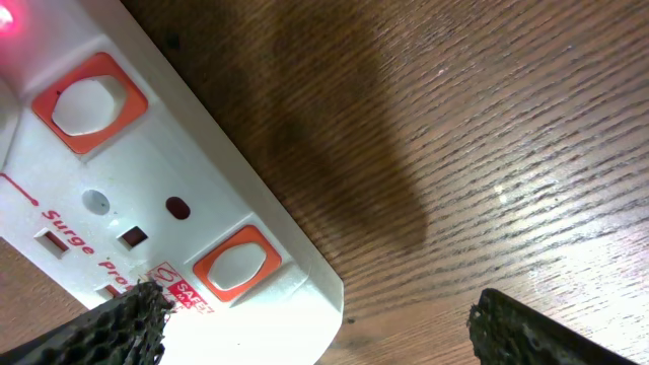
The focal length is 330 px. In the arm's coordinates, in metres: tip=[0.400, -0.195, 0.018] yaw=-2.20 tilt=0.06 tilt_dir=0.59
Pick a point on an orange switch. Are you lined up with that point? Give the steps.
Orange switch: pixel (93, 101)
Spot straight below the gripper: (322, 284)
Gap right in the picture ~ -0.052 m
Gap up in the picture ~ 0.056 m
Picture right, in the arm's axes = (cos(yaw), sin(yaw)) = (cos(-2.20), sin(-2.20)) = (-0.589, -0.808)
Picture up, in the arm's axes = (-sin(yaw), cos(yaw)) = (0.808, -0.589)
Move = gap right * picture right + gap up * picture up = -0.052 * (-0.589, -0.808) + 0.056 * (0.808, -0.589) = (0.076, 0.009) m
Goal = tip + move = (0.400, -0.195) + (0.076, 0.009) = (0.476, -0.186) m
Distance to move = sqrt(0.076**2 + 0.009**2) = 0.077 m
Lined up (within 0.02 m)? 0.077 >= 0.02, so no
